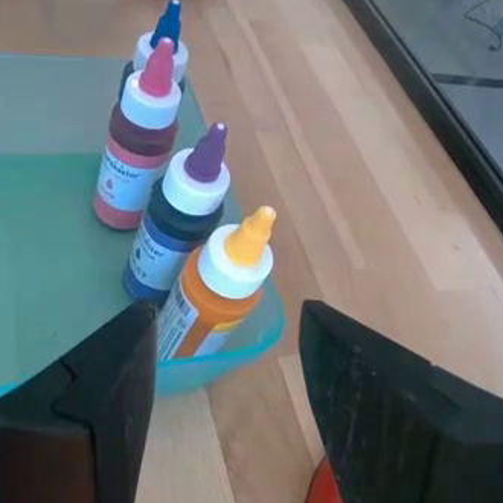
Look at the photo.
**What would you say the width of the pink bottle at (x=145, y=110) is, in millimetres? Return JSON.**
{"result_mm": 33}

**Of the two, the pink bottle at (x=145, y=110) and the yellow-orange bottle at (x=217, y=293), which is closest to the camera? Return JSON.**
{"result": "yellow-orange bottle"}

